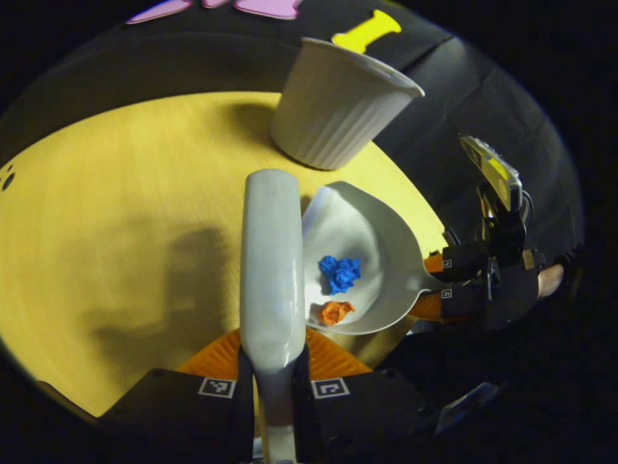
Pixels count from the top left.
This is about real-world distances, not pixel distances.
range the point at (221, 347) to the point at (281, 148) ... 327 mm.
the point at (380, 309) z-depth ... 237 mm.
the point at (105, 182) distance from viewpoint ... 165 mm.
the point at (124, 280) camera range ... 140 mm.
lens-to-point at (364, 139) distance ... 276 mm.
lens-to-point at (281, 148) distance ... 320 mm.
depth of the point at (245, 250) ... 115 mm.
